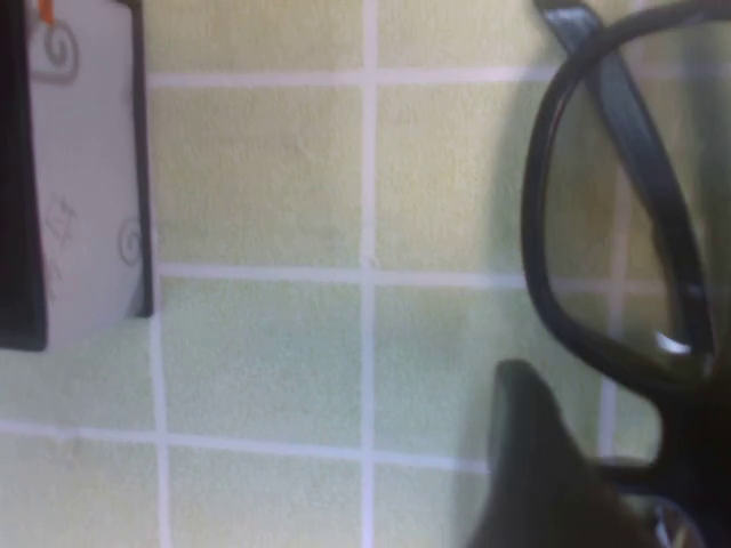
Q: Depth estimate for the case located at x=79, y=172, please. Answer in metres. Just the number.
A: 0.121
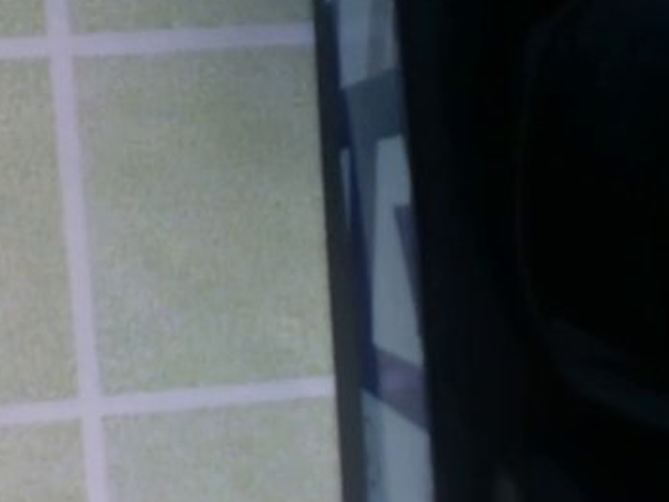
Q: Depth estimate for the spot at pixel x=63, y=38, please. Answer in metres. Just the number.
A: 0.148
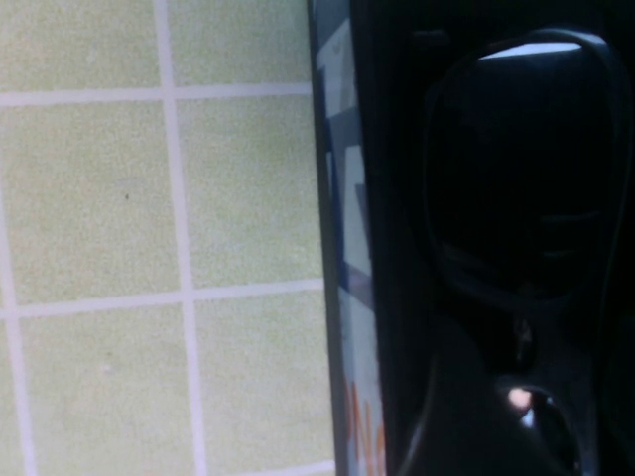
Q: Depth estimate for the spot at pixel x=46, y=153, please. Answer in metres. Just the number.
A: 0.134
